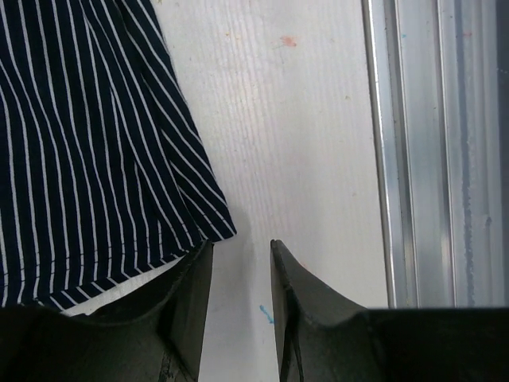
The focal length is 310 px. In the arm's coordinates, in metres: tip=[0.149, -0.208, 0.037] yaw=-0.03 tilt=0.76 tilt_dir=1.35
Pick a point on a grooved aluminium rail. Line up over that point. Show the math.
Grooved aluminium rail: pixel (413, 143)
Spot straight below the gripper: (235, 232)
Gap right in the picture ≈ 0.112 m
Gap up in the picture ≈ 0.052 m
Picture right, in the arm's axes = (cos(yaw), sin(yaw)) = (cos(-0.03), sin(-0.03)) = (1.000, -0.030)
Picture up, in the arm's axes = (-sin(yaw), cos(yaw)) = (0.030, 1.000)
Move = gap right × picture right + gap up × picture up = 0.112 × (1.000, -0.030) + 0.052 × (0.030, 1.000) = (0.114, 0.049) m
New position = tip + move = (0.149, -0.208) + (0.114, 0.049) = (0.263, -0.159) m
Length of the move = √(0.114² + 0.049²) = 0.124 m
Already lined up (within 0.02 m)? 0.124 ≥ 0.02, so no
